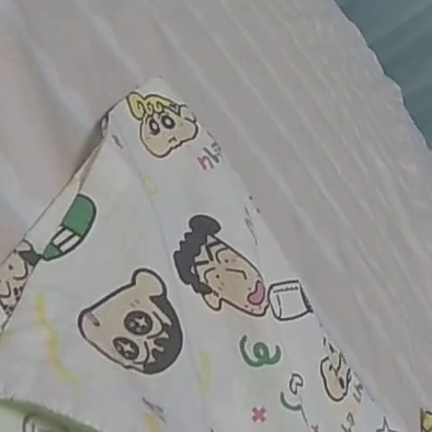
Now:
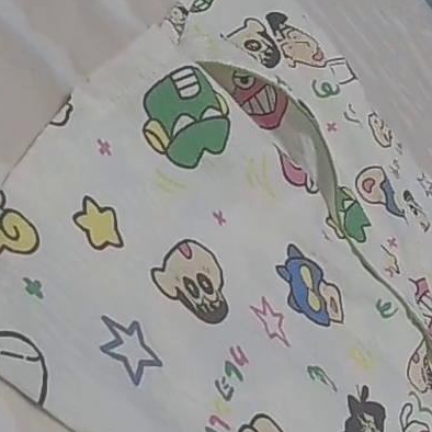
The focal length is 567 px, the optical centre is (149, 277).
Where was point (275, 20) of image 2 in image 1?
[202, 229]
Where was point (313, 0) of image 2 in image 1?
[271, 163]
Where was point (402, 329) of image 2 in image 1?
out of view
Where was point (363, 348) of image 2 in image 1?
out of view
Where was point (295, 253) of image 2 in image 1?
out of view
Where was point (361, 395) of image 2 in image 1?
out of view
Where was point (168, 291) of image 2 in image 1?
out of view
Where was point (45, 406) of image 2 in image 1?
out of view
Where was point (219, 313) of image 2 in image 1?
out of view
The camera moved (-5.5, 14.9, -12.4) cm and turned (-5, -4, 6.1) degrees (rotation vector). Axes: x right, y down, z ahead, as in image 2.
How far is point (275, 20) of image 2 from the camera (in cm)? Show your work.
Same point in image 1: (202, 229)
Lens distortion: too large to triangulate
Estimated depth ≈ 42.5 cm
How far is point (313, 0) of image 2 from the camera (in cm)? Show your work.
Same point in image 1: (271, 163)
Lens distortion: too large to triangulate
Estimated depth ≈ 54.0 cm
